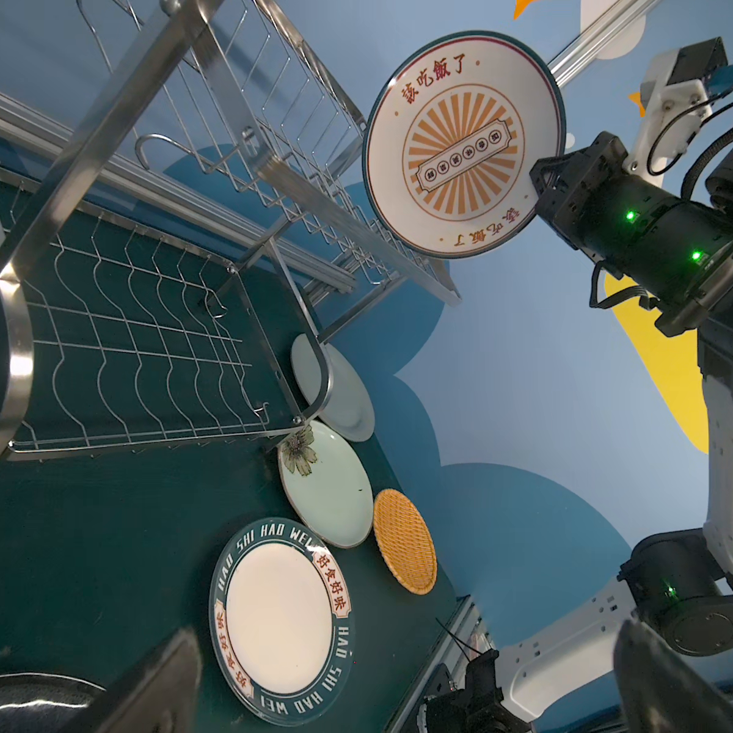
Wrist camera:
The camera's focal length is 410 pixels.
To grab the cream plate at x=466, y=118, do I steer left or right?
right
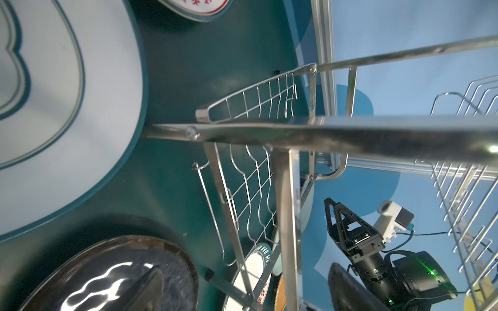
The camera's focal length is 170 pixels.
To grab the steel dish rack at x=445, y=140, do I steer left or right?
right
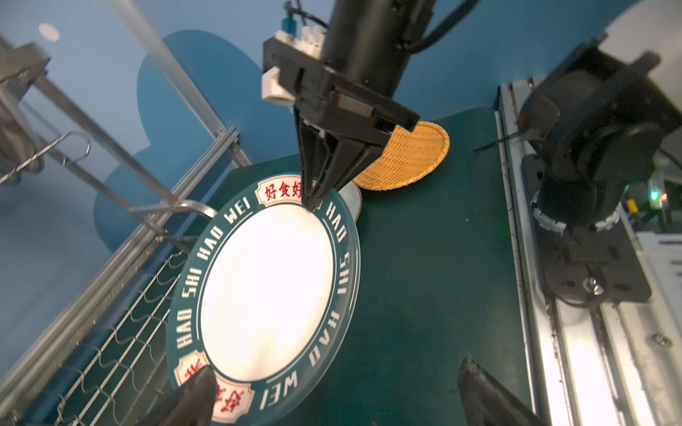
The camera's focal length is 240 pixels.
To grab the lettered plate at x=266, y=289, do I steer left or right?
left
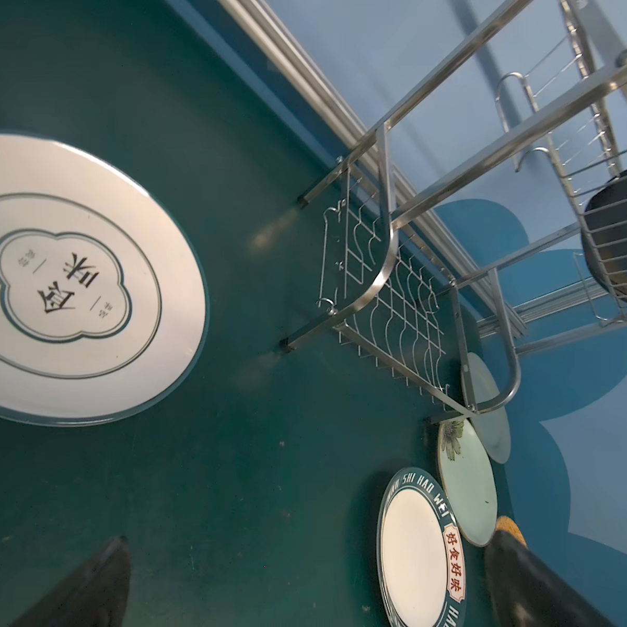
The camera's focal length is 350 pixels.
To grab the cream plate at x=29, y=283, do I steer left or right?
left
